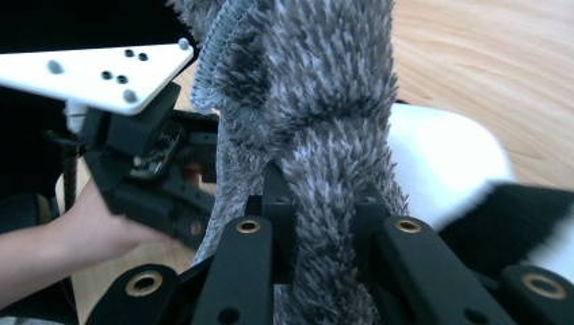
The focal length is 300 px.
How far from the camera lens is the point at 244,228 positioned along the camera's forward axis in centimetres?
7.3

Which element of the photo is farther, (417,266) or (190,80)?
(190,80)

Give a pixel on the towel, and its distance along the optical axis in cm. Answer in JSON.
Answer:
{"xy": [325, 136], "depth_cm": 8.0}

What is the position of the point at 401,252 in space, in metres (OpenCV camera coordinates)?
(0.025, 0.019, 0.063)

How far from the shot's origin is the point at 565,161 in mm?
216

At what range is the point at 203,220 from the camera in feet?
0.533

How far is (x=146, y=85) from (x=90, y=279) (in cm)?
28.7

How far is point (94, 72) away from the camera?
5.22 inches

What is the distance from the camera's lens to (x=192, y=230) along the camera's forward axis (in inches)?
6.19

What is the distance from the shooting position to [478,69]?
27.6 centimetres

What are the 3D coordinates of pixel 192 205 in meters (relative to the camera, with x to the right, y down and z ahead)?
(-0.052, 0.024, 0.164)

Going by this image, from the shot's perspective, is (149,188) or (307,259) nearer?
(307,259)

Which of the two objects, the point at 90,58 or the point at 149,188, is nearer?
the point at 90,58

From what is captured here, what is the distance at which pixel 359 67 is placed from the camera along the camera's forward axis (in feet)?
0.244

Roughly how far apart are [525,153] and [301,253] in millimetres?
238

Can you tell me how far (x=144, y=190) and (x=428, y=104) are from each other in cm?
25.1

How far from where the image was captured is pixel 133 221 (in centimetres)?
16.7

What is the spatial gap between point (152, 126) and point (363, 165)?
111mm
